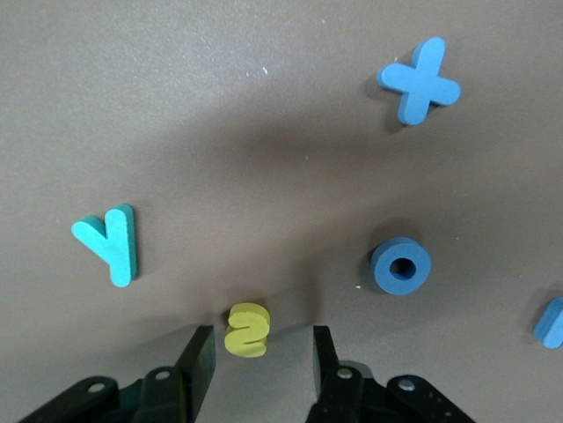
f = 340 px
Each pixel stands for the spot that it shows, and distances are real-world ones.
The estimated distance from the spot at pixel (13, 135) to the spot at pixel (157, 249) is 7 centimeters.
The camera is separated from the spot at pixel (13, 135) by 13 centimeters.
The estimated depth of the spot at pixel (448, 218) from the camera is 15 centimeters.
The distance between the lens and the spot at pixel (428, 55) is 12 centimeters.
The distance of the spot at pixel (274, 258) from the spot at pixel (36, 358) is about 13 centimeters.
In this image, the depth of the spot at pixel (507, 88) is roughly 13 centimeters.
